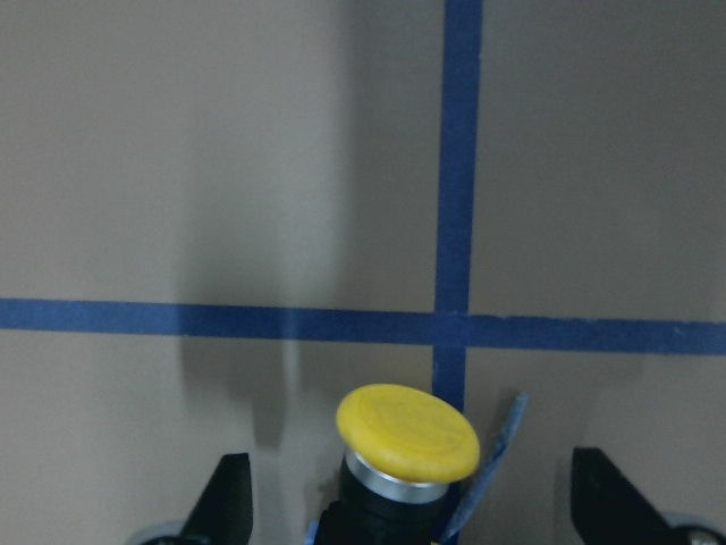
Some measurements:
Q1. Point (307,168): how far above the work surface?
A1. 0.0 cm

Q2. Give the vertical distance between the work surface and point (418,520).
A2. 3.1 cm

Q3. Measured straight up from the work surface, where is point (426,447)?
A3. 3.0 cm

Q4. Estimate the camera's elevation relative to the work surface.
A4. 15.6 cm

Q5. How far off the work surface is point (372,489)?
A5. 3.2 cm

